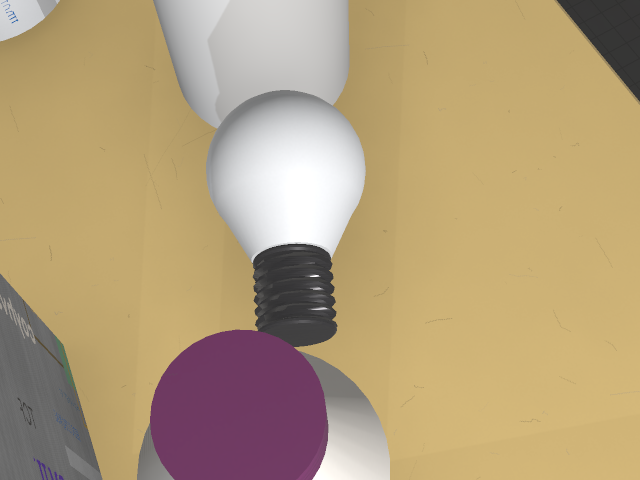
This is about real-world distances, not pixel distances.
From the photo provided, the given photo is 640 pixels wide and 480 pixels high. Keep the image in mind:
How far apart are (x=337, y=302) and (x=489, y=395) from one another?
0.060m

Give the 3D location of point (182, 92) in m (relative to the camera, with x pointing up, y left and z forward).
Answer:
(0.055, 0.051, 0.385)

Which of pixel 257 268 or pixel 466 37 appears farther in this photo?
pixel 466 37

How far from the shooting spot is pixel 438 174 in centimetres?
37.2

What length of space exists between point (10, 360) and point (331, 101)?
0.165 m

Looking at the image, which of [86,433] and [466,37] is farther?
[466,37]

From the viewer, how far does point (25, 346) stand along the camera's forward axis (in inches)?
11.34

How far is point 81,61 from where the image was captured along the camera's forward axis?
1.300 feet

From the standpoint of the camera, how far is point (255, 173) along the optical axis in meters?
0.320

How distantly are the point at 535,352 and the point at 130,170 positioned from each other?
0.516ft

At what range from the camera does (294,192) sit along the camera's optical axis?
32.0cm

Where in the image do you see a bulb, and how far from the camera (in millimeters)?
[288, 204], 320 millimeters

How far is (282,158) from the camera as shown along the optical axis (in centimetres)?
31.8

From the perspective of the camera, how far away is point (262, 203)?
0.321m

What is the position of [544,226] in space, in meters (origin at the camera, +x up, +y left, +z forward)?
(0.005, -0.078, 0.362)

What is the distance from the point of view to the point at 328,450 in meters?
0.194

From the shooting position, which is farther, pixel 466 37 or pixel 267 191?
pixel 466 37

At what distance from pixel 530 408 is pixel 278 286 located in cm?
9.3
